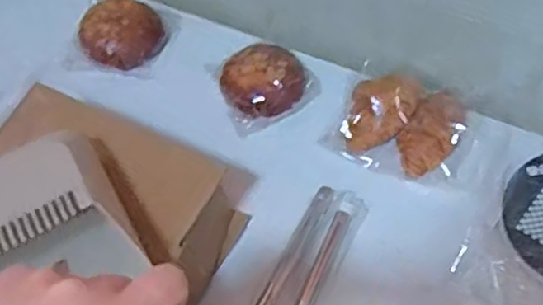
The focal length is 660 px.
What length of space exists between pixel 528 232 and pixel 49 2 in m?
0.802

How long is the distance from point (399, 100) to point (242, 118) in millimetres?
194

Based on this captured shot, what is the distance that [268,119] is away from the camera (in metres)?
0.820

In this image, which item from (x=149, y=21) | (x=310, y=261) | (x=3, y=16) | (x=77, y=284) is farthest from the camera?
(x=3, y=16)

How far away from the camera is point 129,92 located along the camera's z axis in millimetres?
894

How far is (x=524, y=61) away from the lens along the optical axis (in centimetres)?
72.4

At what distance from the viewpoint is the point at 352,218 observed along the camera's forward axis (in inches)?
28.49

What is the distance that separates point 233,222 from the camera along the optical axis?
0.751 meters

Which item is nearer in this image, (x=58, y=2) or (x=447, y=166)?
(x=447, y=166)

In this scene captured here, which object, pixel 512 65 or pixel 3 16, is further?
pixel 3 16

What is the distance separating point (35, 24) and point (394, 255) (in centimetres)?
69.2

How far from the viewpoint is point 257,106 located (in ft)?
2.680

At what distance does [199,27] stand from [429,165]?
383 millimetres

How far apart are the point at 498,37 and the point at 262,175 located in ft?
1.036

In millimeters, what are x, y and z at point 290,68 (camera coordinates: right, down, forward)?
(25, -102, 819)

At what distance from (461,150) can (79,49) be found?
506 mm

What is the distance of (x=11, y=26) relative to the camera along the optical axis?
109.2cm

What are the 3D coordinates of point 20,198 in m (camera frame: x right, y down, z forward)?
(-0.220, 0.043, 0.619)

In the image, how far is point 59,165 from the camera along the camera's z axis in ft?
2.076

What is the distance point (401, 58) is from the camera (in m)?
0.815

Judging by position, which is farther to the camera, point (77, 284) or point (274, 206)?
point (274, 206)

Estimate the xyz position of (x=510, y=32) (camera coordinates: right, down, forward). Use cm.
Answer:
(26.5, -13.4, 71.3)

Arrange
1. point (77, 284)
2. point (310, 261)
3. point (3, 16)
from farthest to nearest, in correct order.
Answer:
point (3, 16) > point (310, 261) > point (77, 284)
